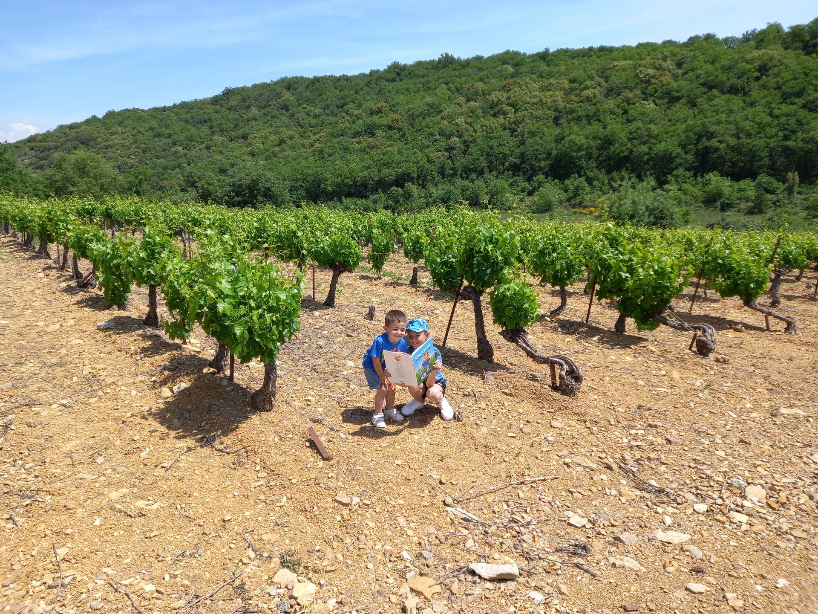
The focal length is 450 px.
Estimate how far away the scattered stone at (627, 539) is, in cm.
410.2
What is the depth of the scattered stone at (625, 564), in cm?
382.6
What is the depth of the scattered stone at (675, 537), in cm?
414.5
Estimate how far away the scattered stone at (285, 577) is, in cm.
360.0
